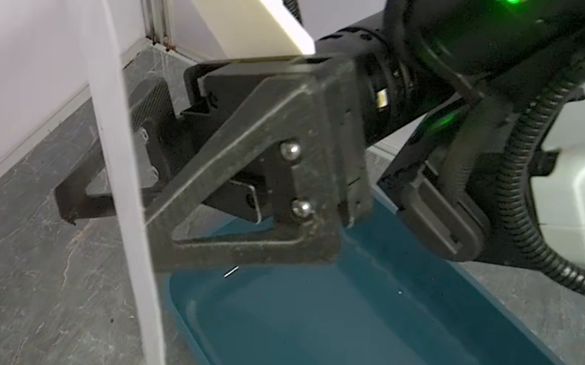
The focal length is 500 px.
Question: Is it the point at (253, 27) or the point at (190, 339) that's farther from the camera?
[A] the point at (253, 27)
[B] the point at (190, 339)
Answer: B

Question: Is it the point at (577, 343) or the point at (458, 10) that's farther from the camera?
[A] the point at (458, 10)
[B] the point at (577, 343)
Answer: B

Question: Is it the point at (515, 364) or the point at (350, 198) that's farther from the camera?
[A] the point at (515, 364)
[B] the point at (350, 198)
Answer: A

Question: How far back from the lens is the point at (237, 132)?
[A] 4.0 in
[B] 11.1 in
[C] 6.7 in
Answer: C

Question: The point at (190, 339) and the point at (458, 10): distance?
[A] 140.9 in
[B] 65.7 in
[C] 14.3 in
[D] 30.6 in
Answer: C

